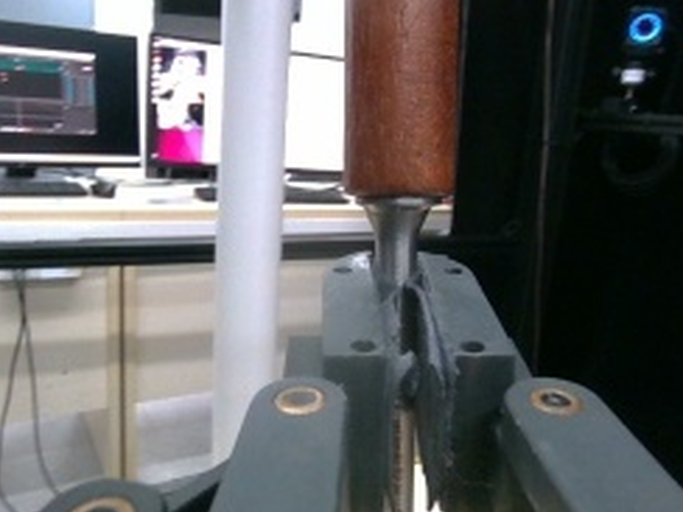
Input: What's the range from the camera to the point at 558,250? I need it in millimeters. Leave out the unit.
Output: 1435
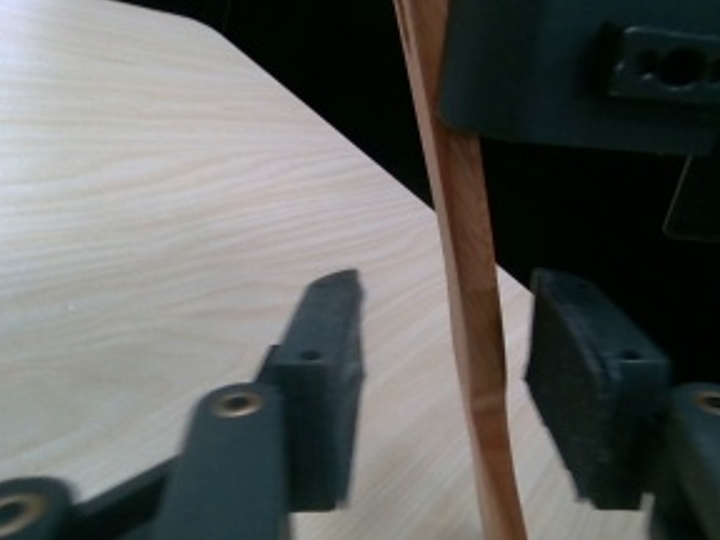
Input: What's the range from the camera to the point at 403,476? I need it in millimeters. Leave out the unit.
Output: 213
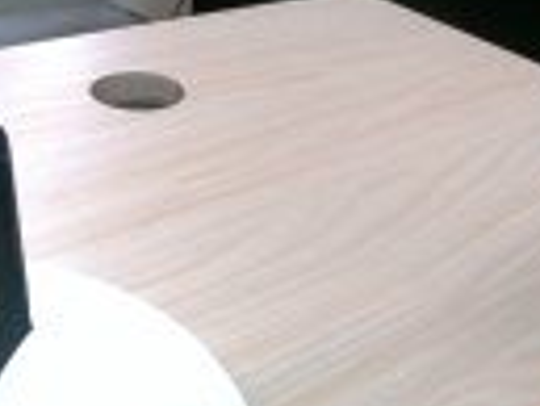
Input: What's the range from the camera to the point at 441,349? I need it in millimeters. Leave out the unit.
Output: 325
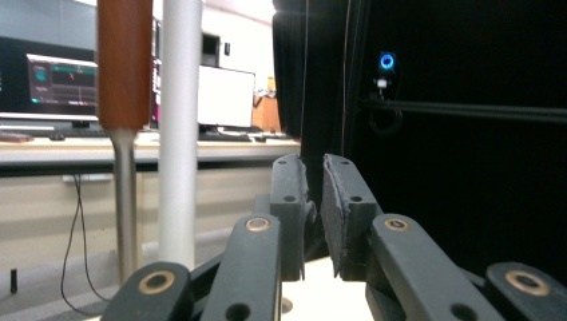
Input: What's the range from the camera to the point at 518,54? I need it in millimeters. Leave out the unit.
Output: 929
